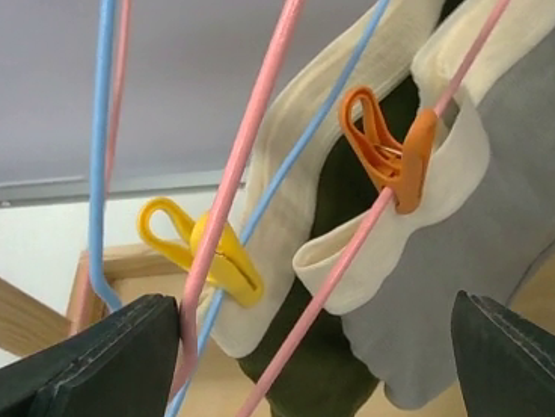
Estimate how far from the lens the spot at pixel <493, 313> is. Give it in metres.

Approx. 0.118 metres.

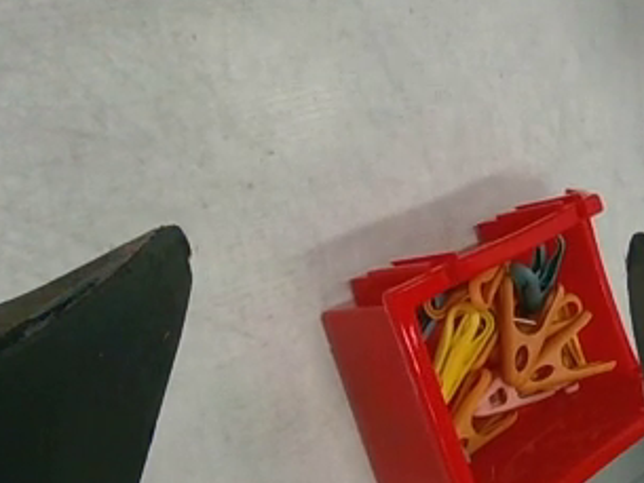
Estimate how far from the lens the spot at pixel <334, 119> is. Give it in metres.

Approx. 0.427 metres.

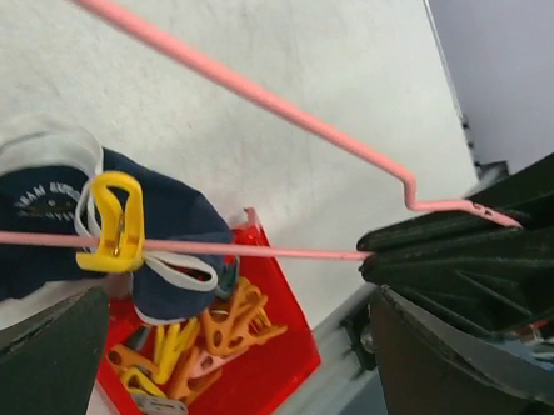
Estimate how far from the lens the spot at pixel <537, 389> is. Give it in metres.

Approx. 0.074 metres.

